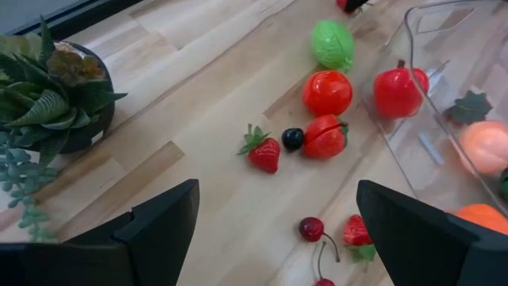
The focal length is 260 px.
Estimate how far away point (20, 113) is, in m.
0.162
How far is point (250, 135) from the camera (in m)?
0.264
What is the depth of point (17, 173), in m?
0.214
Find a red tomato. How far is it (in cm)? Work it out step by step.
Position in the image: (326, 91)
Opposite edges: (302, 93), (352, 93)
Size in pixels = 352 - 302 = 50 px
Actual size ≈ 5.5 cm
Distance from the camera = focal length * actual size / size in pixels = 260 * 5.5 / 50 = 28.6 cm
